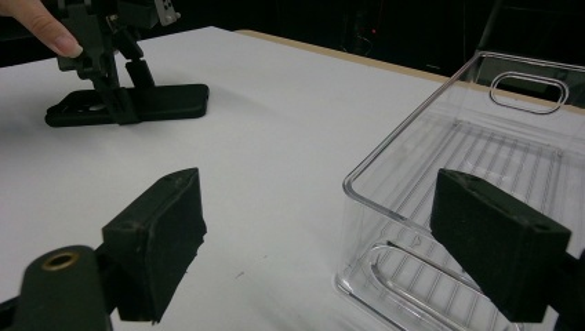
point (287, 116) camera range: 13 inches.
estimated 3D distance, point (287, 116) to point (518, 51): 64 inches.
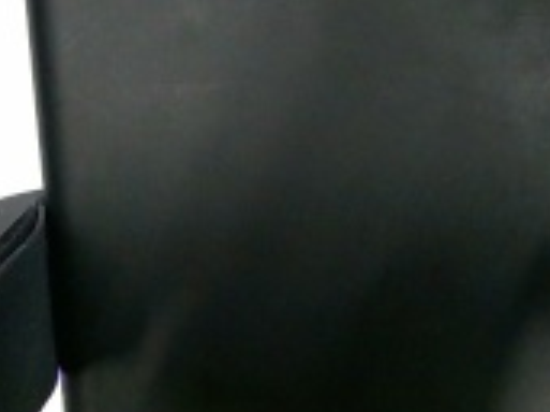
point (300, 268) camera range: 3 inches.
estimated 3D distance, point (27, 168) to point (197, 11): 5 inches.
